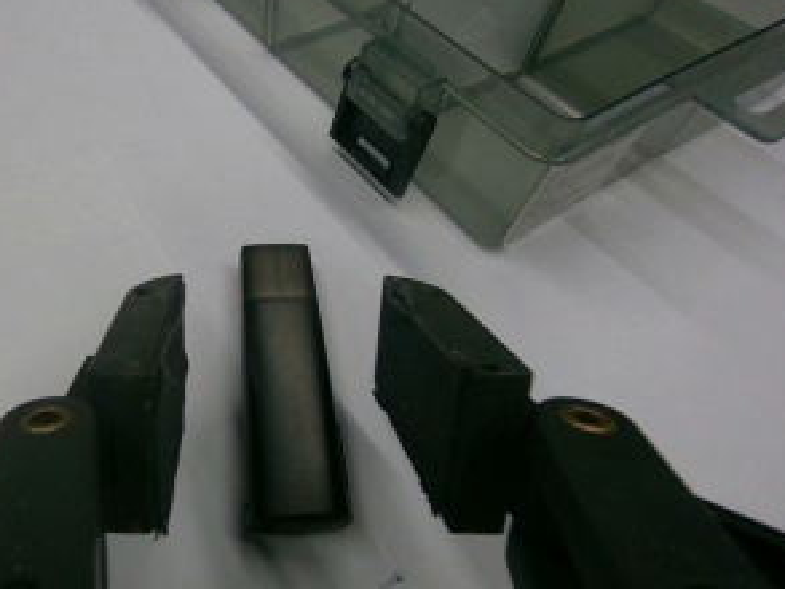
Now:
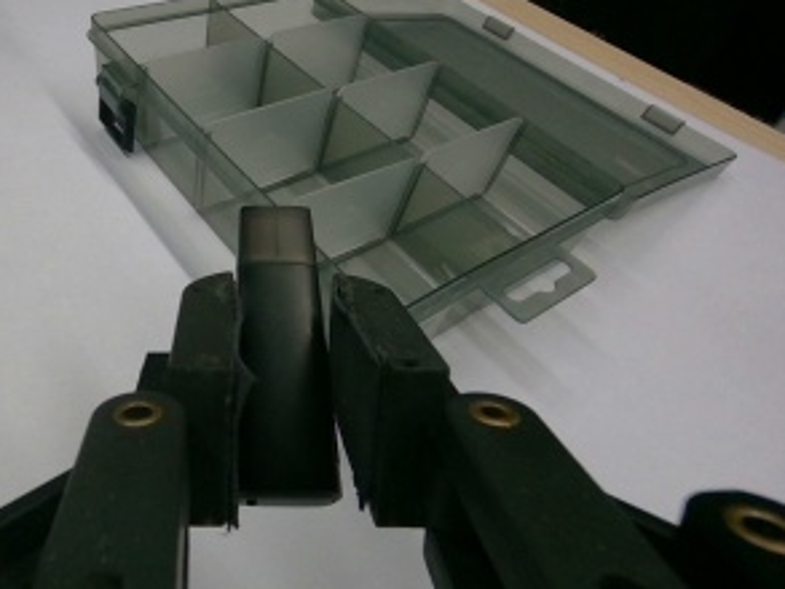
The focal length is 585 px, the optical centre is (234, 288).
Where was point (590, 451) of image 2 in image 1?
out of view
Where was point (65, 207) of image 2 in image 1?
[101, 49]
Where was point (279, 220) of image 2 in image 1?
moved
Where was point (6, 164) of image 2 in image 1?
[29, 5]
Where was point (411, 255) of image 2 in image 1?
[556, 92]
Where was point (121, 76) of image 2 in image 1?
out of view
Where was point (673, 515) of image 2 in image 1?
out of view
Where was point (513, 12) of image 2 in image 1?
out of view
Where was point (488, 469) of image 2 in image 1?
on the gripper
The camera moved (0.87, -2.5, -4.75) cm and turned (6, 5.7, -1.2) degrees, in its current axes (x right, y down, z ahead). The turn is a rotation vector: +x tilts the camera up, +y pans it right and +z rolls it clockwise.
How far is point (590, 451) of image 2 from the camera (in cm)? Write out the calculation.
Same point in image 1: out of view, so can't triangulate
Estimated depth ≈ 18.9 cm
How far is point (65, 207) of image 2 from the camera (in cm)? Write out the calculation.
Same point in image 1: (101, 49)
Lens distortion: small
Without the rotation = (101, 49) rotated by (-6, -5.7, 1.2) degrees = (49, 109)
Parallax in y = 109 - 207 = -98 px
Pixels from centre = 109 - 288 = -179 px
Depth = (focal length × move down - pixels from centre × move ahead) / parallax = (585 × (-2.5) - (-179) × (-4.75)) / (-98) = (-1462.5 - 850.25) / (-98) = -2312.75 / (-98) = 23.6 cm
